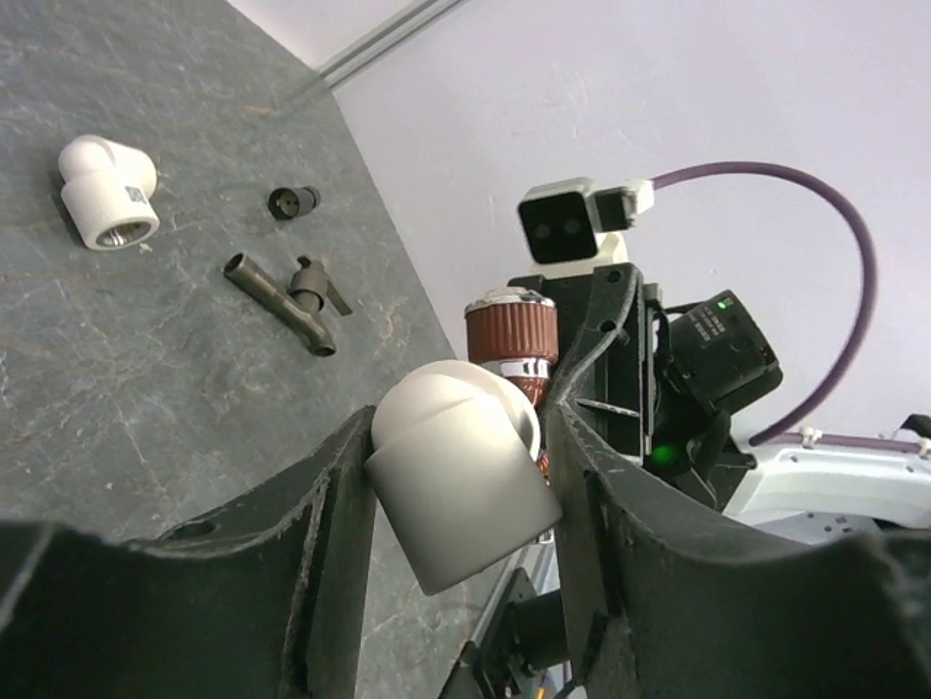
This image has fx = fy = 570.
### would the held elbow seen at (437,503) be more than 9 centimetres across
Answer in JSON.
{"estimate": false}

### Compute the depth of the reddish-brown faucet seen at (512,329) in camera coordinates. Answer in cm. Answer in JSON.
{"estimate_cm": 22.6}

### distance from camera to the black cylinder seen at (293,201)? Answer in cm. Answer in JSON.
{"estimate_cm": 51.3}

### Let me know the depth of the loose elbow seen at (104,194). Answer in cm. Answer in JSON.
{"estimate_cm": 28.7}

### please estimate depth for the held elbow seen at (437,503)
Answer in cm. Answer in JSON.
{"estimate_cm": 11.5}

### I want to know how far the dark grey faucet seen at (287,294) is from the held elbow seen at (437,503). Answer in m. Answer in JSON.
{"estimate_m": 0.352}

